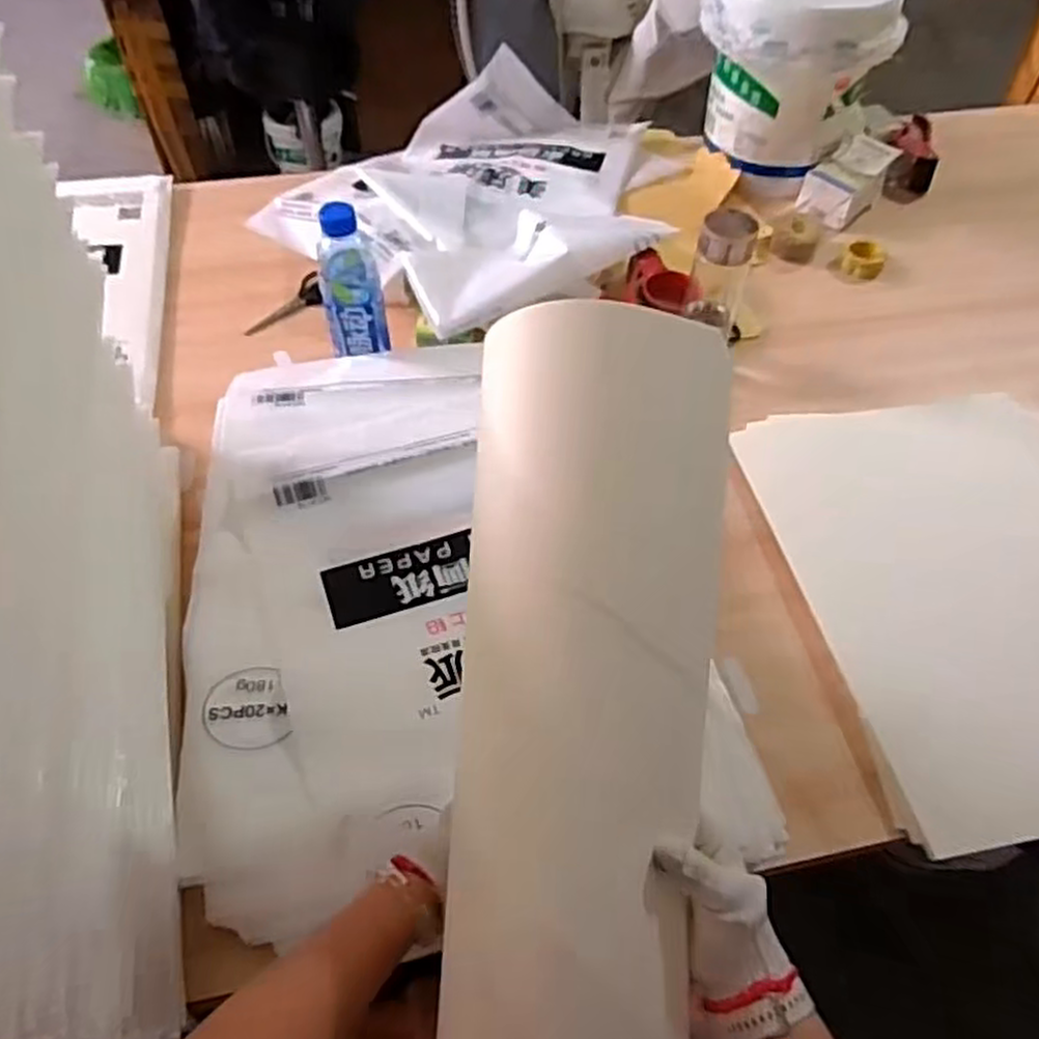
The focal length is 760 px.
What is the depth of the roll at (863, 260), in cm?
110.3
